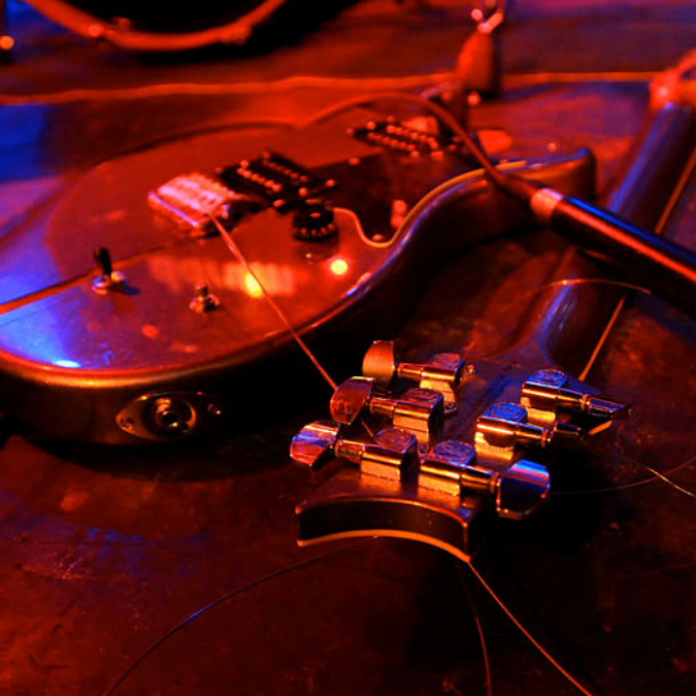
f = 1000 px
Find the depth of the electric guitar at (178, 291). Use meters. Roughly 0.476 meters from the viewpoint.
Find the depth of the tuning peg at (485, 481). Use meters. Roughly 0.348 meters from the viewpoint.
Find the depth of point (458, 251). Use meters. Roughly 0.599 meters from the viewpoint.
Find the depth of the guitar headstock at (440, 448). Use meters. Roughly 0.365 meters from the viewpoint.
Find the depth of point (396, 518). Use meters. Roughly 0.356 meters from the viewpoint.
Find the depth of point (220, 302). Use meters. Roughly 0.464 meters from the viewpoint.
